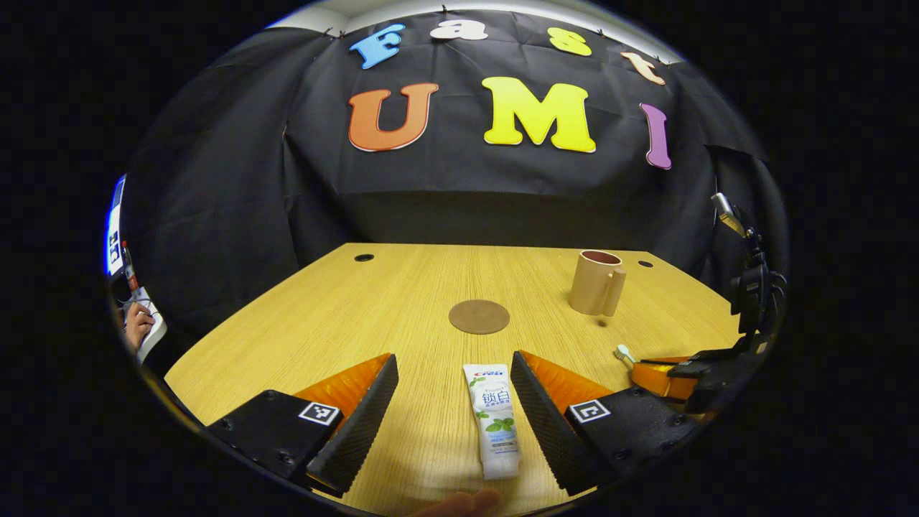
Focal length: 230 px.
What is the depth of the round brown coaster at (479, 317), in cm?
33.2
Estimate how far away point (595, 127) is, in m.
0.482
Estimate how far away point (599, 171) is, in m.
0.536
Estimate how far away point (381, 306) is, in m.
0.341
